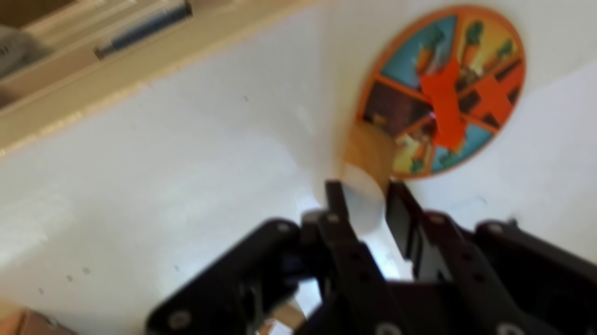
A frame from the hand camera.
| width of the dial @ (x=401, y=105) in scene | 3 inches |
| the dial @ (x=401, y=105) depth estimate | 7 inches |
